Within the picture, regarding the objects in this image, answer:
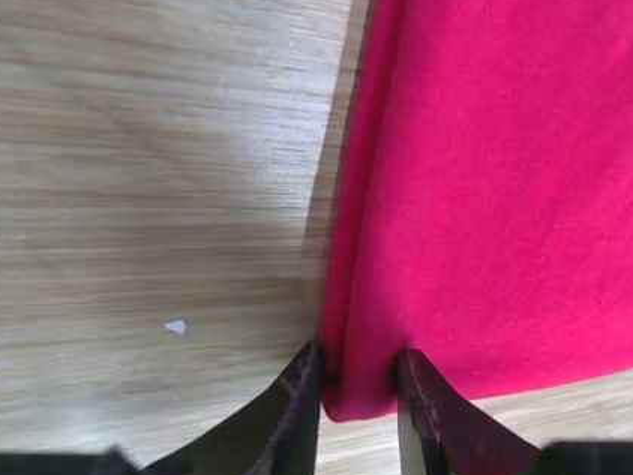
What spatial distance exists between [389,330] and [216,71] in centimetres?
7.3

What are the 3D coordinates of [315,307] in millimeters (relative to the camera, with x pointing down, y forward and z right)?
(17, 144, 0)

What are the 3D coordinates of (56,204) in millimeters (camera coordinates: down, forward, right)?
(-6, 110, -46)

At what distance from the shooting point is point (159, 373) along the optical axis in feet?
0.440

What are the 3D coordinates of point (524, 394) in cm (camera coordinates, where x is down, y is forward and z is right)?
(5.5, 19.7, 7.3)

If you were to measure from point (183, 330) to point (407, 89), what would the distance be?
7.1cm

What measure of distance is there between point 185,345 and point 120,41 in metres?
0.064

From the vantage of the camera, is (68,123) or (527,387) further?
(527,387)

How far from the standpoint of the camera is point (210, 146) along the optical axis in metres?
0.117

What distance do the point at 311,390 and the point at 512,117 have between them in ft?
0.254

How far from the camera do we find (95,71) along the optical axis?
0.340 feet

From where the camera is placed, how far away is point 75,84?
104mm

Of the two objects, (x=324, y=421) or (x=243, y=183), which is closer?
(x=243, y=183)

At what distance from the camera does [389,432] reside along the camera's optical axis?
17.6 centimetres

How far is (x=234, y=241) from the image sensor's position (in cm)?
12.8

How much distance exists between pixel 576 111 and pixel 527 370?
0.264 feet

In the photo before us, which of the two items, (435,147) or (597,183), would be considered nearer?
(435,147)

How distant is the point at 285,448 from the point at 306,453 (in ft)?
0.104

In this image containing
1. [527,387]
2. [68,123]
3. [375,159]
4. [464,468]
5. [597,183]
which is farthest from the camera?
[527,387]

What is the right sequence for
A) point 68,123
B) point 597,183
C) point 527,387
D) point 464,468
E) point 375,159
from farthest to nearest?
point 527,387
point 597,183
point 375,159
point 68,123
point 464,468

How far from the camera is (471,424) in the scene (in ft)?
0.287

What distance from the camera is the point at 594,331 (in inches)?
7.06

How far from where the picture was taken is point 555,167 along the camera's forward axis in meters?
0.147
